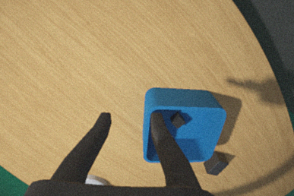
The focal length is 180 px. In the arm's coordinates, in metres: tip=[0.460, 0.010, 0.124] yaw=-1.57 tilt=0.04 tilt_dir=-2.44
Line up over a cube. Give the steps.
Cube: pixel (177, 120)
Spot straight below the gripper: (135, 58)
Offset right in the picture ≈ 0.088 m
Offset up in the picture ≈ -0.123 m
Picture right, in the arm's axes = (cos(yaw), sin(yaw)) = (cos(-1.57), sin(-1.57)) = (0.001, -1.000)
Picture up, in the arm's axes = (-sin(yaw), cos(yaw)) = (1.000, 0.001)
Move = offset right × picture right + offset up × picture up = 0.088 × (0.001, -1.000) + (-0.123) × (1.000, 0.001) = (-0.123, -0.088) m
Target = tip + move = (0.460, 0.010) + (-0.123, -0.088) = (0.337, -0.078) m
Distance to move = √((-0.123)² + (-0.088)²) = 0.151 m
Already lined up (within 0.02 m)? 0.151 ≥ 0.02, so no
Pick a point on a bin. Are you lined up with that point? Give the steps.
Bin: pixel (196, 128)
Spot straight below the gripper: (135, 58)
Offset right in the picture ≈ 0.144 m
Offset up in the picture ≈ -0.162 m
Picture right, in the arm's axes = (cos(yaw), sin(yaw)) = (cos(-1.57), sin(-1.57)) = (0.001, -1.000)
Picture up, in the arm's axes = (-sin(yaw), cos(yaw)) = (1.000, 0.001)
Move = offset right × picture right + offset up × picture up = 0.144 × (0.001, -1.000) + (-0.162) × (1.000, 0.001) = (-0.162, -0.144) m
Target = tip + move = (0.460, 0.010) + (-0.162, -0.144) = (0.298, -0.134) m
Distance to move = √((-0.162)² + (-0.144)²) = 0.217 m
Lined up (within 0.02 m)? 0.217 ≥ 0.02, so no
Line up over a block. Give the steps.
Block: pixel (215, 163)
Spot straight below the gripper: (135, 58)
Offset right in the picture ≈ 0.210 m
Offset up in the picture ≈ -0.256 m
Picture right, in the arm's axes = (cos(yaw), sin(yaw)) = (cos(-1.57), sin(-1.57)) = (0.001, -1.000)
Picture up, in the arm's axes = (-sin(yaw), cos(yaw)) = (1.000, 0.001)
Move = offset right × picture right + offset up × picture up = 0.210 × (0.001, -1.000) + (-0.256) × (1.000, 0.001) = (-0.256, -0.210) m
Target = tip + move = (0.460, 0.010) + (-0.256, -0.210) = (0.204, -0.200) m
Distance to move = √((-0.256)² + (-0.210)²) = 0.331 m
Already lined up (within 0.02 m)? 0.331 ≥ 0.02, so no
